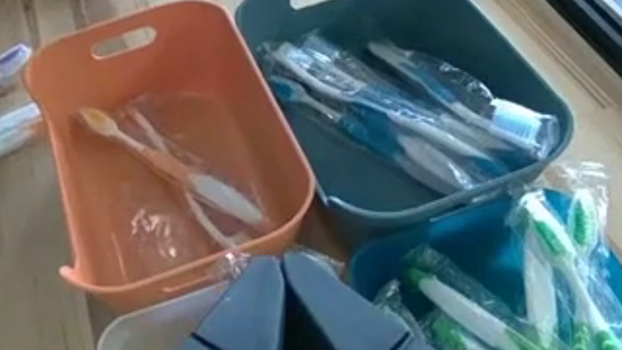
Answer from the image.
1. The teal bin near (527, 304) vs the orange bin near (168, 170), which is nearer the lens?
A: the teal bin B: the orange bin
A
2. How far is the spot at (74, 218) from where the picture was taken?
A: 37.2 centimeters B: 22.7 centimeters
A
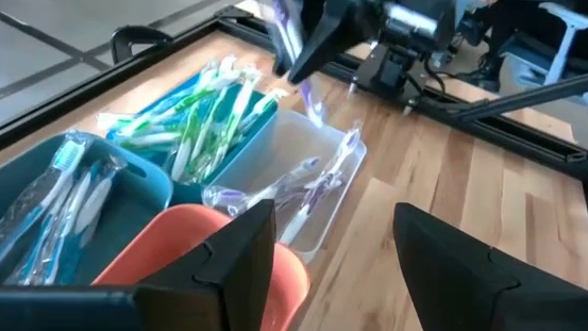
3. The teal bin near (201, 117) vs the dark grey bin near (121, 224), which is nearer the lens?
A: the teal bin B: the dark grey bin
B
4. How far is the spot at (66, 175) from where the picture was taken?
A: 33.3 centimeters B: 55.7 centimeters C: 156.2 centimeters D: 93.3 centimeters
A
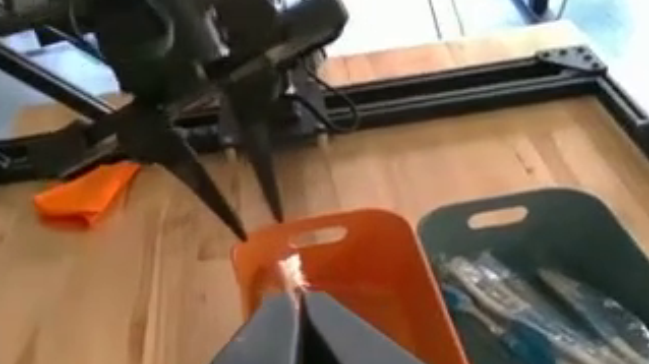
5. The spot at (399, 141) vs the teal bin near (578, 208), which is nearer the lens?
A: the teal bin near (578, 208) B: the spot at (399, 141)
A
6. How far is the orange bin near (387, 304) from where the picture was taken?
A: 55.8 centimeters B: 31.5 centimeters
A
